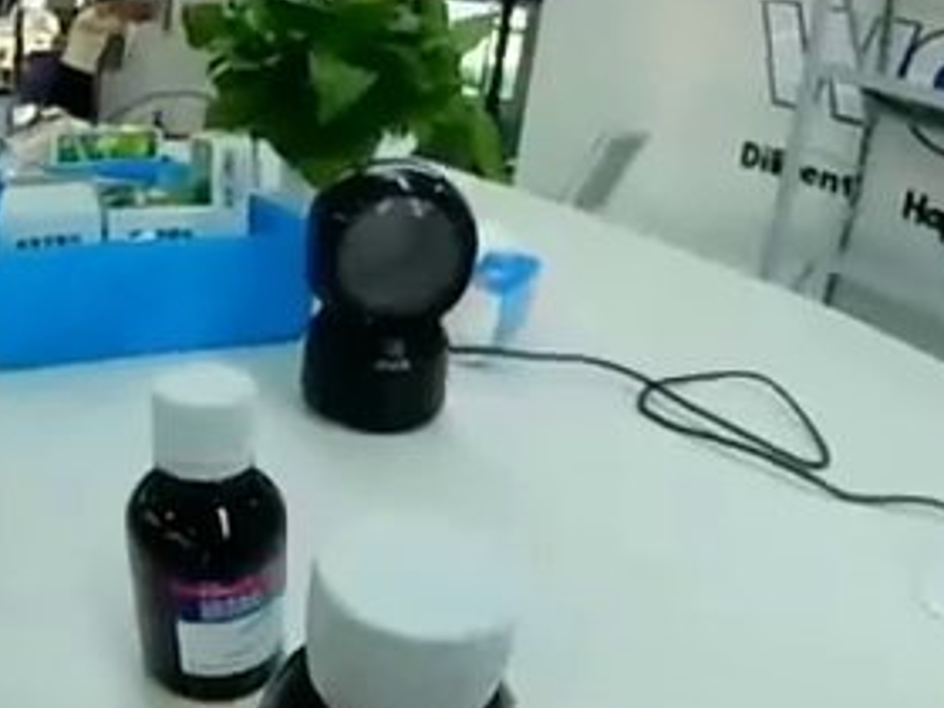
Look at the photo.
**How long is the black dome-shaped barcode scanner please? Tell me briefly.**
Around 5.5 inches long.

